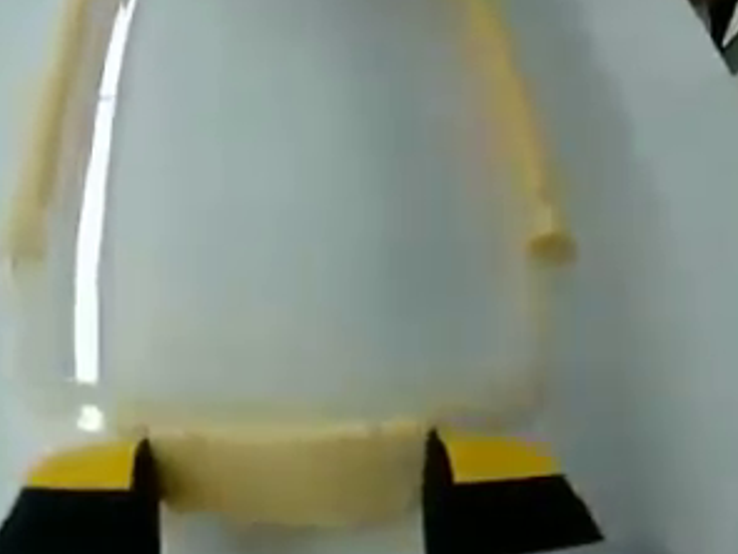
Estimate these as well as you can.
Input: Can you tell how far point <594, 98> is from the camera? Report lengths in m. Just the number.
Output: 0.170
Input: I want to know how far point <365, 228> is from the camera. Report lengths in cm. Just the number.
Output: 14.5
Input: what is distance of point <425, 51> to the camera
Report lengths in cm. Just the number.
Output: 16.5
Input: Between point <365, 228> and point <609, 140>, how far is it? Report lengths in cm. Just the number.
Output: 9.3
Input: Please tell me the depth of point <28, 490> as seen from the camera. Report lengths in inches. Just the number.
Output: 2.9
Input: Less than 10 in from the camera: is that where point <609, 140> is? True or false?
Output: true
